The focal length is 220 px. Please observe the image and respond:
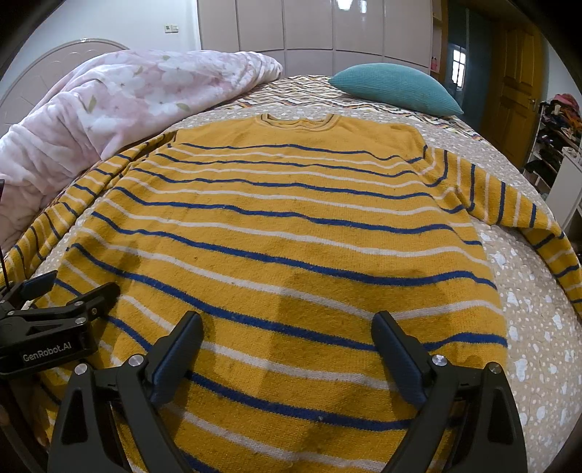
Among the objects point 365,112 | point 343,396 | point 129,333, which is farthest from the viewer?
point 365,112

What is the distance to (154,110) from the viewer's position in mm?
389

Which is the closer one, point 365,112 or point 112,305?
point 112,305

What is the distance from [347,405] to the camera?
0.078 meters

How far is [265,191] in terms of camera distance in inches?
7.18

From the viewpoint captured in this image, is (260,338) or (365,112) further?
(365,112)

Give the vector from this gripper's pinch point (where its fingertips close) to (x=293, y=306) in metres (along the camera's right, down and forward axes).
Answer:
(0.002, -0.008, -0.016)

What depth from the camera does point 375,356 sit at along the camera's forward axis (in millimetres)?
93

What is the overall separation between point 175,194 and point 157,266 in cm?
9.1

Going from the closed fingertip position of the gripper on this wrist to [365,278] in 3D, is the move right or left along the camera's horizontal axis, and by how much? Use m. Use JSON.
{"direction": "right", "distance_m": 0.043}

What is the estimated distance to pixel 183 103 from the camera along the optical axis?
449 mm

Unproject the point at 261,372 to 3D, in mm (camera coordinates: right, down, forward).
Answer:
(-12, 56, 92)

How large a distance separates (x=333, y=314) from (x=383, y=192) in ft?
0.386

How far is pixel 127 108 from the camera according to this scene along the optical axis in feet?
1.087

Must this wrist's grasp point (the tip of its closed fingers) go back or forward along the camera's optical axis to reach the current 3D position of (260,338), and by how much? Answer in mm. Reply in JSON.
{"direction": "back", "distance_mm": 26}

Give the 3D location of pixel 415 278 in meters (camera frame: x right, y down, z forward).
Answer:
(0.075, 0.016, 0.114)

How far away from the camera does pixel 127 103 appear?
1.072ft

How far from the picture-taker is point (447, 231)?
5.06 inches

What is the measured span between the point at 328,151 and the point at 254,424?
247 millimetres

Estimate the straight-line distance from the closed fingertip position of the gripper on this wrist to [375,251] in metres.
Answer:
0.065

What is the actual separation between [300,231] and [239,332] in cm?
7.6

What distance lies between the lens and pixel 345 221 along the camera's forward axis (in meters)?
0.151

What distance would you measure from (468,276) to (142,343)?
195mm

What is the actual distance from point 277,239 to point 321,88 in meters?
0.849

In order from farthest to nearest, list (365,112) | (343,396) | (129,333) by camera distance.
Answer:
(365,112) → (129,333) → (343,396)

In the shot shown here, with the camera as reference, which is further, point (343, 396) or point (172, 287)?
point (172, 287)

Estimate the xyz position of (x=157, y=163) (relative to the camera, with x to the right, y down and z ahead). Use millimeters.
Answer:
(-159, -106, 226)
